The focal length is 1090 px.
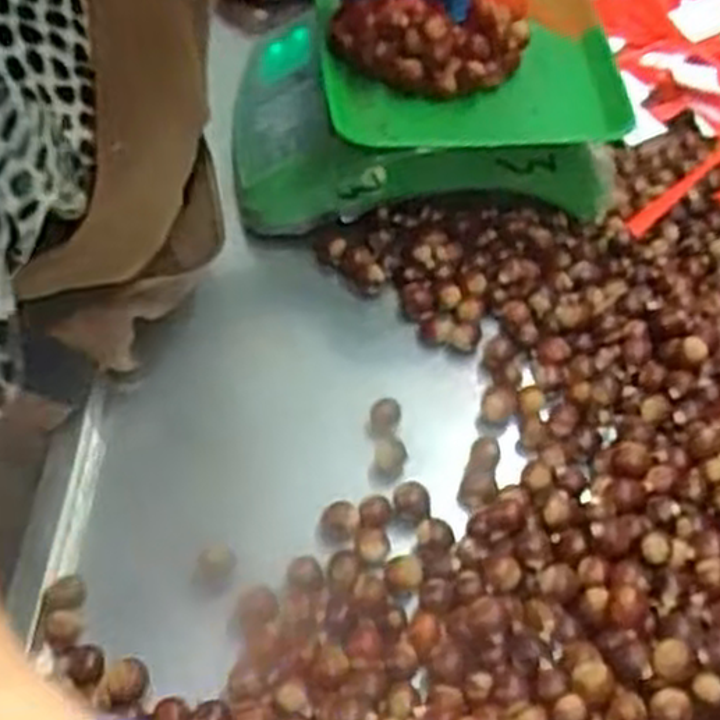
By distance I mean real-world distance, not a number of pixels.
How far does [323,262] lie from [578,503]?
0.29 metres

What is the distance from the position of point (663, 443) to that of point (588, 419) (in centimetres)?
5.3

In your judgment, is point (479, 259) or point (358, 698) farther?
point (479, 259)

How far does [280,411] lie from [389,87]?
0.826ft

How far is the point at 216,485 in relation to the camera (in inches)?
30.94

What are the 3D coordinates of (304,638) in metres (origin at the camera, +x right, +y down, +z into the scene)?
(-0.030, 0.152, 0.602)

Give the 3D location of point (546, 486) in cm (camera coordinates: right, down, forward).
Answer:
(11.6, 7.9, 67.3)

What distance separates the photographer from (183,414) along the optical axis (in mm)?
774

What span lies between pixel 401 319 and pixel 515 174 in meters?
0.14

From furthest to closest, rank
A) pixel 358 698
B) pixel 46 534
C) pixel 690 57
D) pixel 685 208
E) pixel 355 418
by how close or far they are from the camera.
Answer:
pixel 690 57, pixel 685 208, pixel 355 418, pixel 46 534, pixel 358 698

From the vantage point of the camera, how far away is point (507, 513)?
25.23 inches

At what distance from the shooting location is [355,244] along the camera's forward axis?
2.709ft

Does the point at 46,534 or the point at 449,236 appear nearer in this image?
the point at 46,534

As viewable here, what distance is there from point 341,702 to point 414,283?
13.13 inches

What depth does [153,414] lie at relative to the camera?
2.538ft

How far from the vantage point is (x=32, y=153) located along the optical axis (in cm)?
43.8

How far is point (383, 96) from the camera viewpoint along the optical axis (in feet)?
2.62

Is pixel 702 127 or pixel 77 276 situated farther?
pixel 702 127

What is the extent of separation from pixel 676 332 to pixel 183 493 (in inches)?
14.35

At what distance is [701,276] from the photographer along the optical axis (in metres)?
0.80

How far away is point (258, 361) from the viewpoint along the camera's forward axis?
793 mm

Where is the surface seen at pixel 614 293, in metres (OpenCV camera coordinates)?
(0.186, -0.049, 0.783)

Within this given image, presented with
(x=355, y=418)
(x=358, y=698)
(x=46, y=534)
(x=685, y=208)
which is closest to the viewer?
(x=358, y=698)
